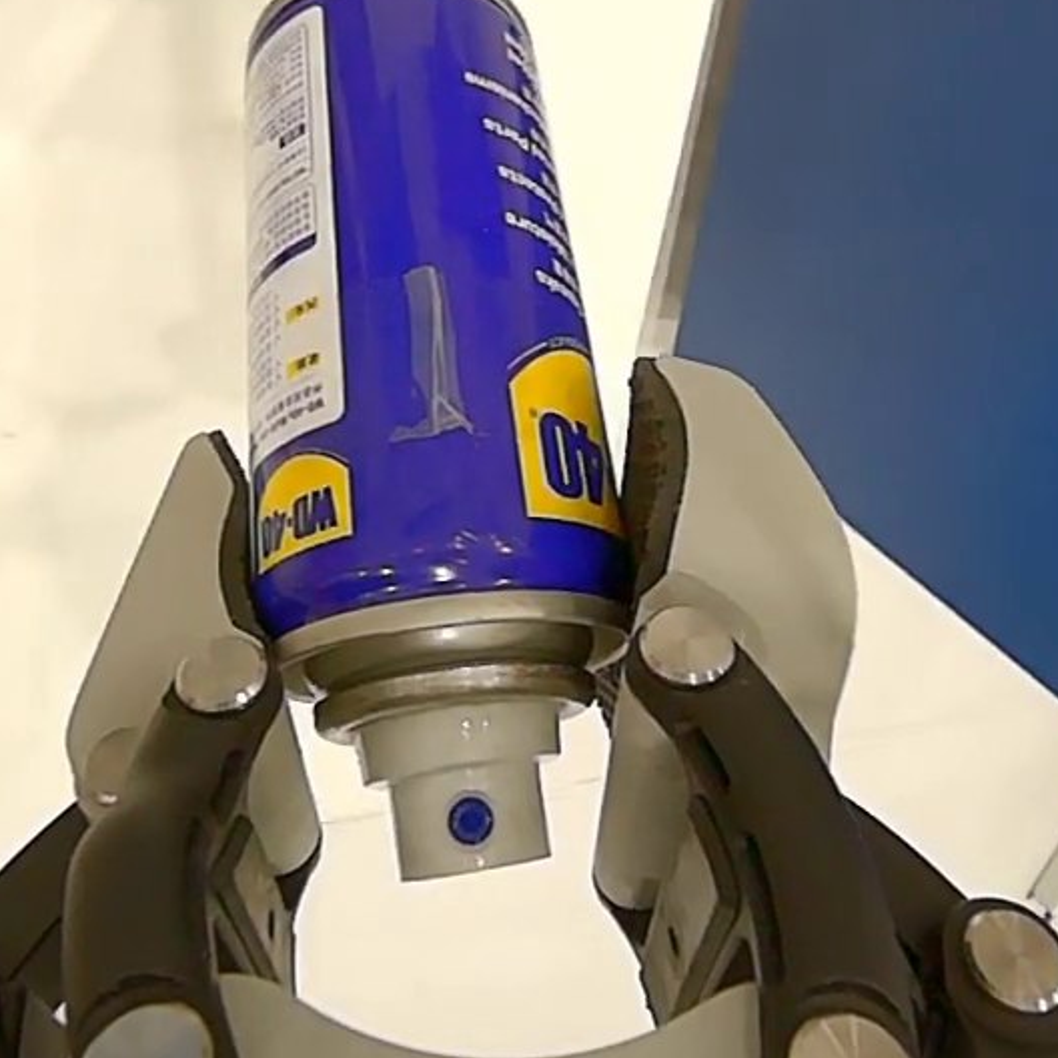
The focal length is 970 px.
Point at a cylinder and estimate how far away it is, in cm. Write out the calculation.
Position in the image: (429, 455)
Edges: (251, 440), (595, 386)
Size in the image = √((595 − 251)² + (440 − 386)²) = 348 px
True size ≈ 3.9 cm
Depth = focal length × true size / size in the image = 970 × 3.9 / 348 = 10.9 cm
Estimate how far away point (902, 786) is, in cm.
170.5
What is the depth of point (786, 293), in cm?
84.7
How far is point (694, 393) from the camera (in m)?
0.113
